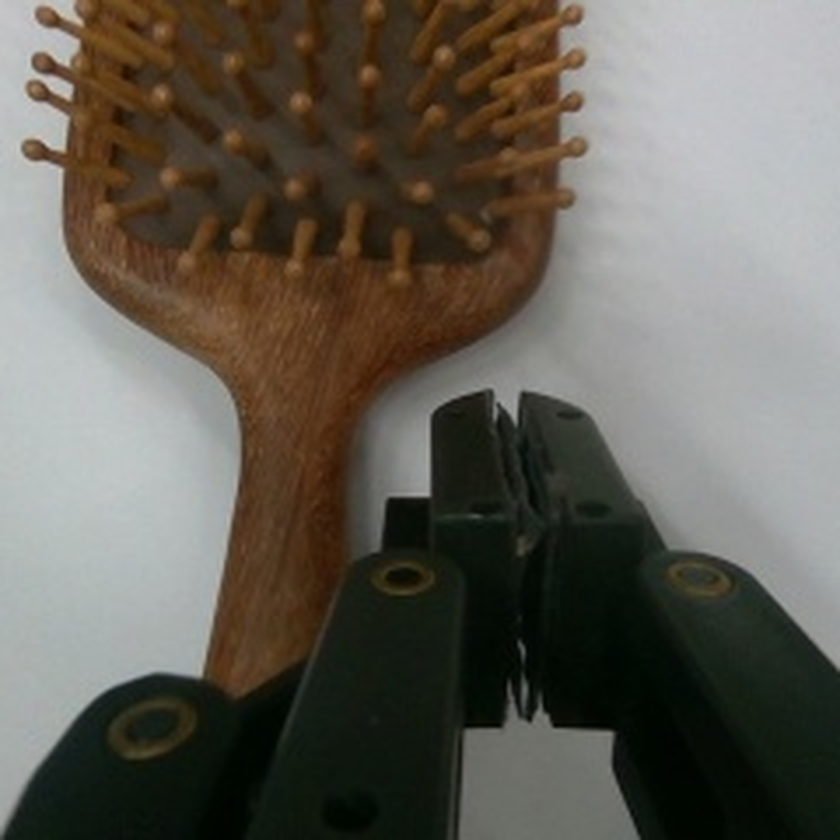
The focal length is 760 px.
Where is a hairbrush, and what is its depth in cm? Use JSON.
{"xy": [313, 152], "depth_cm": 11.6}
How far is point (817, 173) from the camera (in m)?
0.15
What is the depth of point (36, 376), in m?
0.13
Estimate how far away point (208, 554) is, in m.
0.13
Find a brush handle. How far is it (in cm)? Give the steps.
Location: (288, 533)
Endpoints: (233, 538), (344, 552)
Size in the image = √((344 - 233)² + (552 - 538)²) = 112 px
Actual size ≈ 1.7 cm
Depth = focal length · actual size / size in the image = 760 · 1.7 / 112 = 11.5 cm
